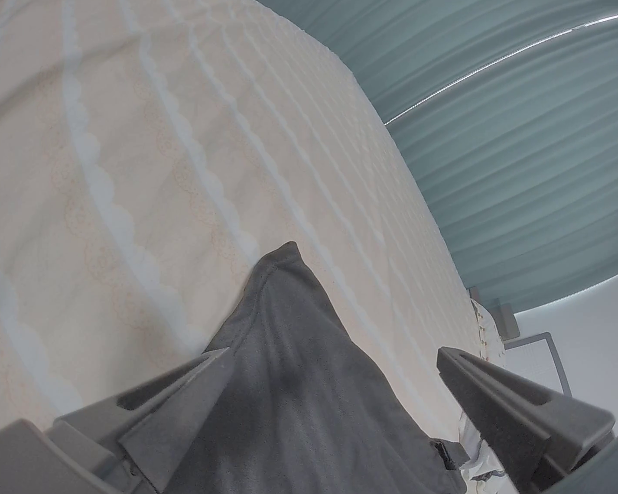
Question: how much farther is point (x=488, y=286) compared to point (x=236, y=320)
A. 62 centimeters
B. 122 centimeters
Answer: B. 122 centimeters

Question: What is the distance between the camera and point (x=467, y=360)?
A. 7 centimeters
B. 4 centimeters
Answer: A. 7 centimeters

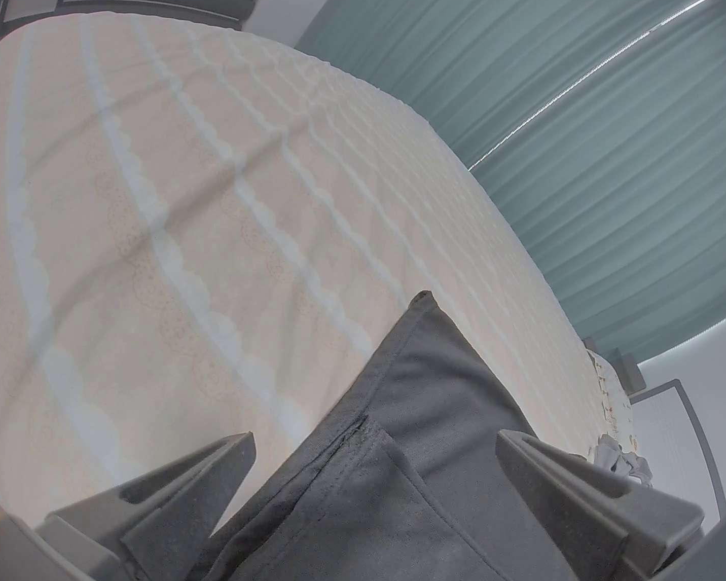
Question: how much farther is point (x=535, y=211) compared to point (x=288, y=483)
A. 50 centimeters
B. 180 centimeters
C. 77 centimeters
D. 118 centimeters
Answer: D. 118 centimeters

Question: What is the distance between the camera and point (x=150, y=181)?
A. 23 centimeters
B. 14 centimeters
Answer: B. 14 centimeters

